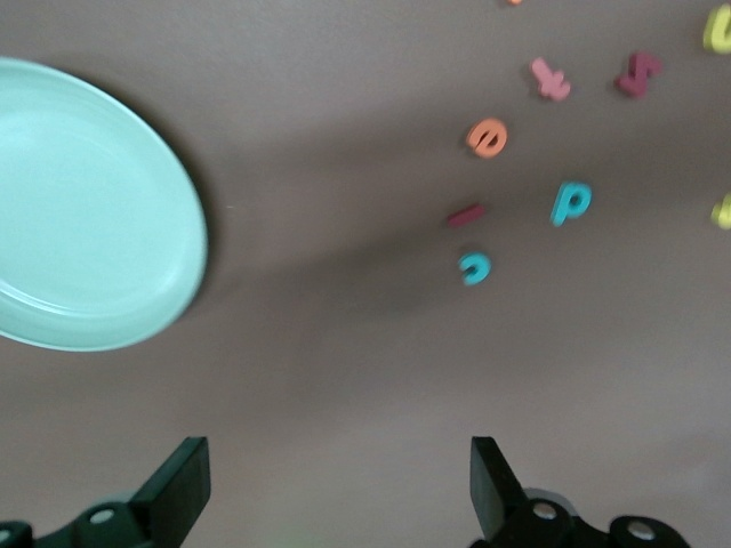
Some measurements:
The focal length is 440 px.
How far must you still advance to be level with the green plate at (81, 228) (metres)?
Answer: 0.152 m.
Does the hand have to go higher or lower in its camera image to point at the green plate?
Answer: Go up to aim at the green plate.
Is the green plate leftwards compared to the claw?
Answer: yes
